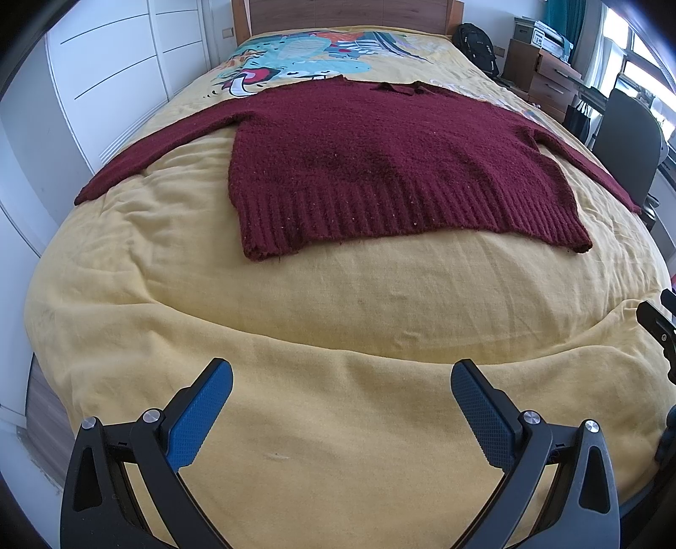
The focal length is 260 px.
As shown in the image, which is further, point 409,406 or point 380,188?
point 380,188

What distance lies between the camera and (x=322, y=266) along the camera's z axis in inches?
8.25

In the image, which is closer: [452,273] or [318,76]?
[452,273]

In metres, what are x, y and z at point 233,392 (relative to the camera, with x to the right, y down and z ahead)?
(-0.072, 0.075, 0.157)

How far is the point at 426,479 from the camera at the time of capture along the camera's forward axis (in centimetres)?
12.5

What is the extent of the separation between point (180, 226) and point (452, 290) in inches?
10.72

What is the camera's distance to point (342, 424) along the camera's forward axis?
14.9cm

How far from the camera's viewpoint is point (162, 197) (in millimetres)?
265

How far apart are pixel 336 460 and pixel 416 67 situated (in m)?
1.044

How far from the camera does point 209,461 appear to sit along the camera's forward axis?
5.04 inches

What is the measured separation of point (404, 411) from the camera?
0.152 m

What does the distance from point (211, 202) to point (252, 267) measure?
0.108m

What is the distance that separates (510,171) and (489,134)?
0.356 ft

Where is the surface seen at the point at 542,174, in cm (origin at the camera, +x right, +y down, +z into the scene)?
(29.3, -15.7, 26.3)

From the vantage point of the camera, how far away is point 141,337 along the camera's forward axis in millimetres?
167

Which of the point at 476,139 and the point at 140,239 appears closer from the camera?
the point at 140,239

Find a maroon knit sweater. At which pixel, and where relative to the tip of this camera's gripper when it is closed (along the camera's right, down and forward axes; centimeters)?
(380,169), offset (4.5, -15.6, 12.5)

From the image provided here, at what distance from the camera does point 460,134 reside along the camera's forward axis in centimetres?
30.3
